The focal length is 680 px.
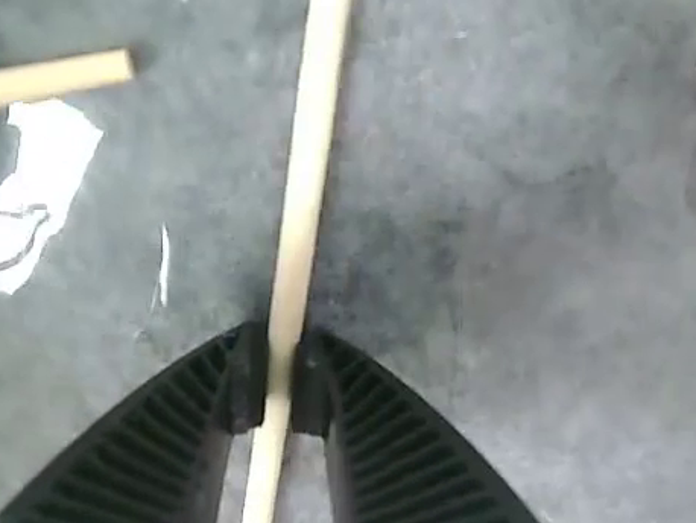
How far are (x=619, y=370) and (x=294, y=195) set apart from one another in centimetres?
6.3

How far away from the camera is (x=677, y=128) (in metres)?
0.10

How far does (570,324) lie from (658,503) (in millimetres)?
42

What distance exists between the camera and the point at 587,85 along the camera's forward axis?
10.1 cm

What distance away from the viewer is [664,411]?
0.12 m

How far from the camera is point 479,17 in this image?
0.10m

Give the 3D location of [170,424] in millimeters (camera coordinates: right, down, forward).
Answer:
(-25, 23, 98)

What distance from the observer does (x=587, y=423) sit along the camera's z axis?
0.12 meters

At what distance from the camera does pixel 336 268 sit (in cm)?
11.1

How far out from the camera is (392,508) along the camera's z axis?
0.289 feet

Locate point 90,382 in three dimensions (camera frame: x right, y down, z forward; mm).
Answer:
(-44, 21, 117)

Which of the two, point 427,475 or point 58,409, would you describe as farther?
point 58,409

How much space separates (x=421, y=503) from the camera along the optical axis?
8.8 cm

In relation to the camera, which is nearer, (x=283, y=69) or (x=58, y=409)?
(x=283, y=69)

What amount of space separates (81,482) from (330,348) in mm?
42

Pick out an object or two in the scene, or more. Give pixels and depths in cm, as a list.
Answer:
- pale wooden chopstick (310,128): 10.0 cm

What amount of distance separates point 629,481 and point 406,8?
3.63 inches
